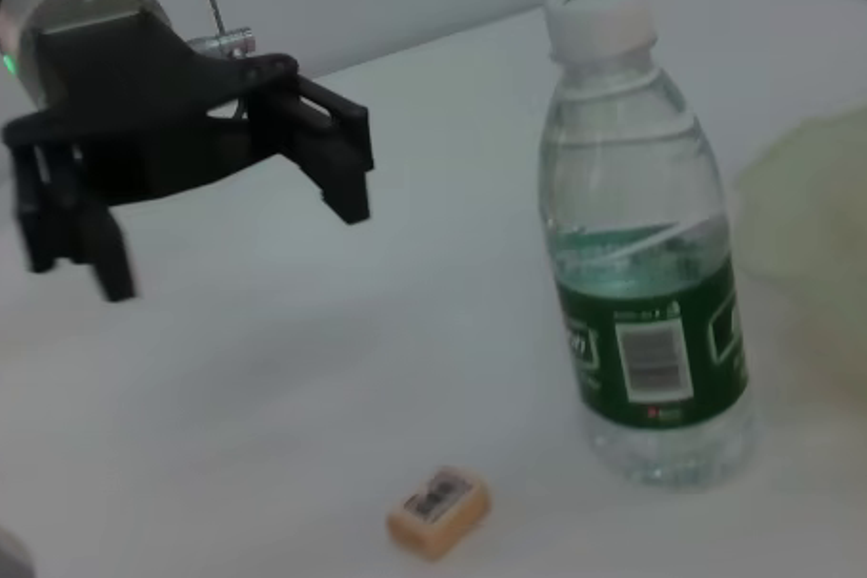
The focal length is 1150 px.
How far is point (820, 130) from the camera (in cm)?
50.8
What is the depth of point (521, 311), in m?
0.533
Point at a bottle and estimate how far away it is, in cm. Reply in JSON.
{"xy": [648, 321], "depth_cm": 37.7}
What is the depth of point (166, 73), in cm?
36.8
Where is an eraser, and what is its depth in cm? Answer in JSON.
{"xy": [437, 510], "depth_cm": 40.5}
